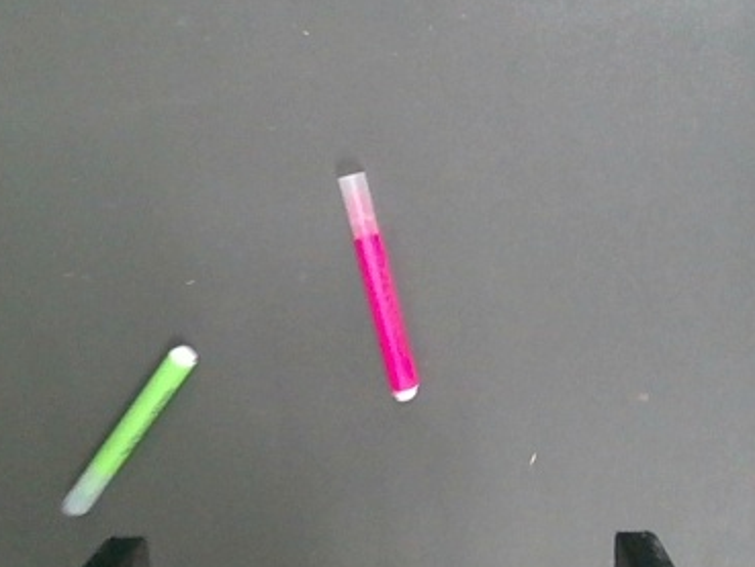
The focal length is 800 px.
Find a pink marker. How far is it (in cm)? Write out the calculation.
Location: (377, 273)
Edge pixels: (352, 175), (409, 399)
Size in pixels = sqrt((409 - 352)**2 + (399 - 175)**2) = 231 px
True size ~ 13.2 cm
Distance = focal length * true size / size in pixels = 800 * 13.2 / 231 = 45.7 cm
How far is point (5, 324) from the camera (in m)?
0.487
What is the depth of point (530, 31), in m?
0.424
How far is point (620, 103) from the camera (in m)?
0.426
